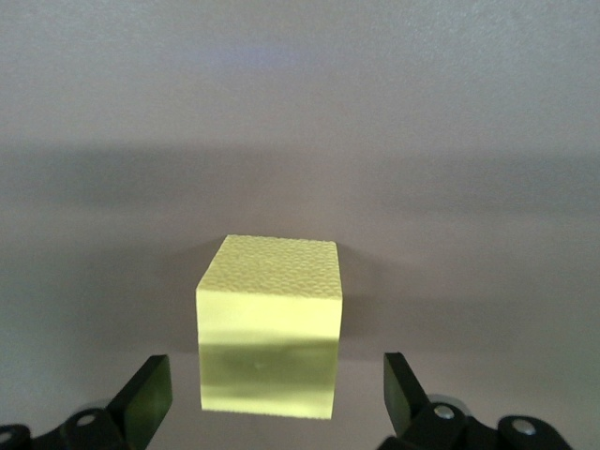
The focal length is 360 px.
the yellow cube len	8.0 cm.
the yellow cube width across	5.4 cm.
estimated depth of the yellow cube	13.3 cm.
